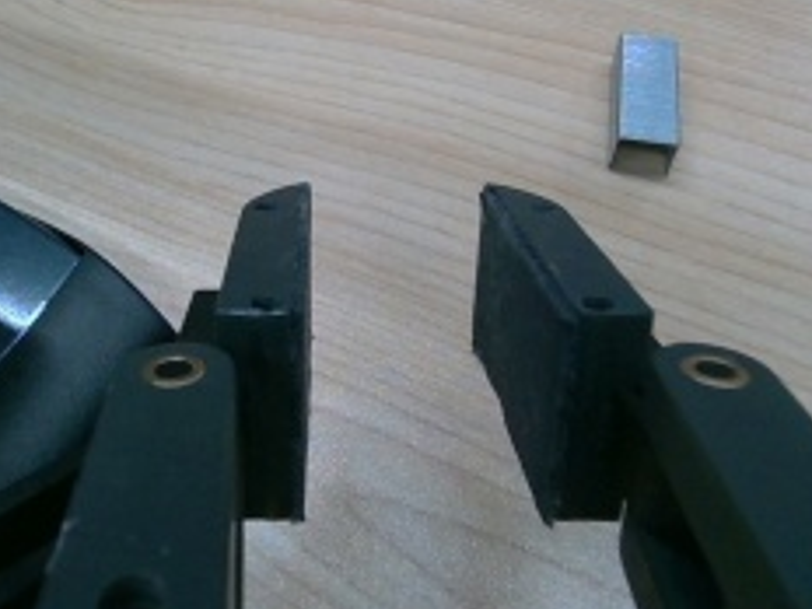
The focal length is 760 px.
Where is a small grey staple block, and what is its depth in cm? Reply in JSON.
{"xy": [645, 75], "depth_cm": 17.1}
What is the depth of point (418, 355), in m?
0.14
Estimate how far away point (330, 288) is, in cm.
15.3
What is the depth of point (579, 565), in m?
0.12
